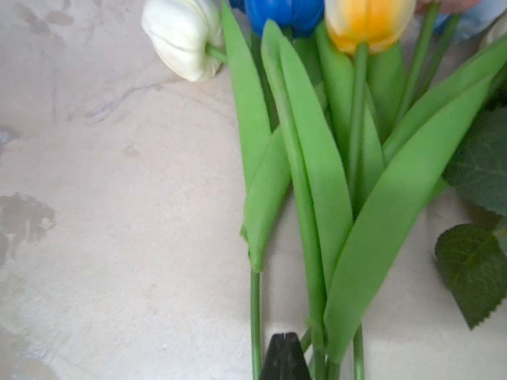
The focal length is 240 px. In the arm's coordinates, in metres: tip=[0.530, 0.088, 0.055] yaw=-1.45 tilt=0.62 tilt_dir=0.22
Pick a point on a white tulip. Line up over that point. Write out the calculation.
White tulip: at (182, 37)
Spot straight below the gripper: (285, 326)
Error right in the picture ≈ -0.047 m
Error up in the picture ≈ 0.131 m
Picture right, in the arm's axes = (cos(yaw), sin(yaw)) = (cos(-1.45), sin(-1.45)) = (0.121, -0.993)
Picture up, in the arm's axes = (-sin(yaw), cos(yaw)) = (0.993, 0.121)
Move = error right × picture right + error up × picture up = -0.047 × (0.121, -0.993) + 0.131 × (0.993, 0.121) = (0.124, 0.063) m
Goal = tip + move = (0.530, 0.088) + (0.124, 0.063) = (0.654, 0.151) m
Length of the move = √(0.124² + 0.063²) = 0.139 m
Lined up before the move (within 0.02 m)? 0.139 ≥ 0.02, so no
